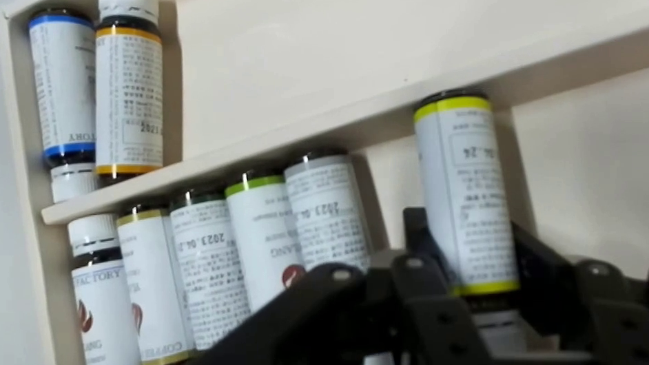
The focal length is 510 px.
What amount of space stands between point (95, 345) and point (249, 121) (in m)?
0.101

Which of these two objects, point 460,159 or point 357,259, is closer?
point 460,159

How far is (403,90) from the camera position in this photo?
0.535ft

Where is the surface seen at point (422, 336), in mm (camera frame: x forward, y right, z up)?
(91, 18, -28)

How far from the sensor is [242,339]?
0.323 ft

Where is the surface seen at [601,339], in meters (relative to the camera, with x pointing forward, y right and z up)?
(0.088, 0.050, -0.029)

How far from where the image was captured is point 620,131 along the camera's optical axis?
0.158m

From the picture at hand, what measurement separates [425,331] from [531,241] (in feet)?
0.203

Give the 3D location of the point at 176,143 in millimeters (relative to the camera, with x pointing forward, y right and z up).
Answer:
(217, -61, 16)

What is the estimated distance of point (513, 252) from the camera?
138mm

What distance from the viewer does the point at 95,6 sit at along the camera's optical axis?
0.214 metres

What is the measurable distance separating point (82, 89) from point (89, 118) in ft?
0.037

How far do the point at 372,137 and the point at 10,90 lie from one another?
5.73 inches

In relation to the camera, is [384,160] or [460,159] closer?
[460,159]

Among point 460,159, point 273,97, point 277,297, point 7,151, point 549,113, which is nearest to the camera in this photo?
point 277,297

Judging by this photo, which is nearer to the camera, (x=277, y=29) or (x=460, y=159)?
(x=460, y=159)

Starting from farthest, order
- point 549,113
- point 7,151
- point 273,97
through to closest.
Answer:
point 7,151
point 273,97
point 549,113

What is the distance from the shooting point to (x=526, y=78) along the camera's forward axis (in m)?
0.156

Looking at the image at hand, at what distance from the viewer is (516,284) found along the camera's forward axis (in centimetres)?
13.4

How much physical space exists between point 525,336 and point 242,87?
141 millimetres

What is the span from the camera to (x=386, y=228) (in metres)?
0.184

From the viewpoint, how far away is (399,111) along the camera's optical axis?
165 millimetres

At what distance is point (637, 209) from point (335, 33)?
12.5 centimetres
